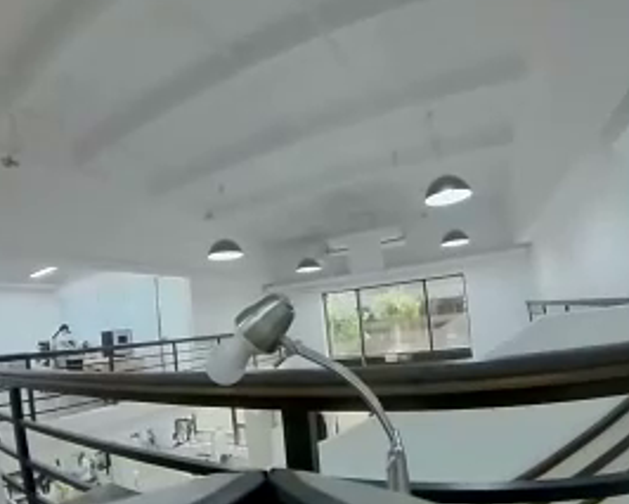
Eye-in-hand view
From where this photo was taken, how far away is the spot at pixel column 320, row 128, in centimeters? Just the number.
440.0
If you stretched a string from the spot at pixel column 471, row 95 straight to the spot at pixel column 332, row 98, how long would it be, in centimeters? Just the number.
158.4
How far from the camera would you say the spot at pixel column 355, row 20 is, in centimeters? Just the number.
298.8
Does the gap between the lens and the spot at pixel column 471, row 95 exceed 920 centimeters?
no
